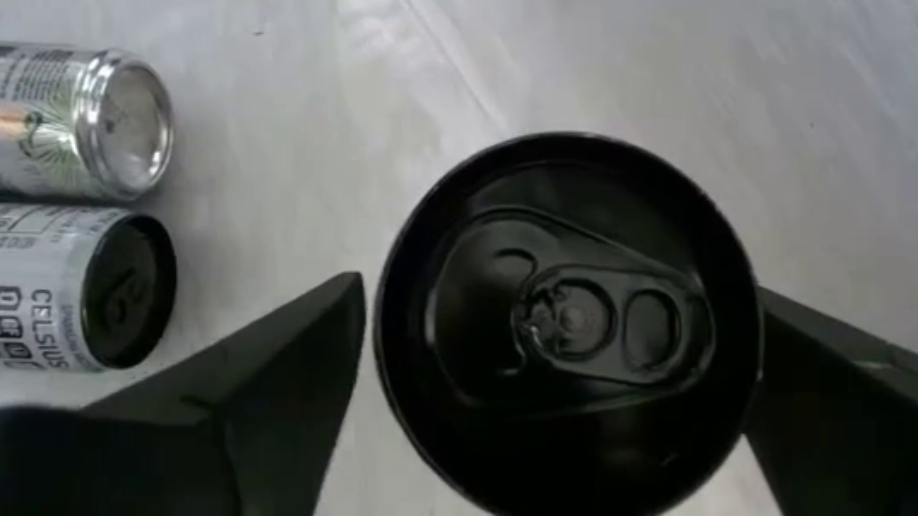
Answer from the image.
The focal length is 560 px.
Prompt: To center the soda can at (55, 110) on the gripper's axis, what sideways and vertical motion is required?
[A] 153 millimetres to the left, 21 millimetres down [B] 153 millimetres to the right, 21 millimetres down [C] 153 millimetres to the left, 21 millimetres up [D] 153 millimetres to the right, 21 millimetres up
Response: C

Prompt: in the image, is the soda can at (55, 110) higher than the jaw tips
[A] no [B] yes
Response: B

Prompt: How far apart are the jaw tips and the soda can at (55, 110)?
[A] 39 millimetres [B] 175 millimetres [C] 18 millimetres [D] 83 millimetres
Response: B

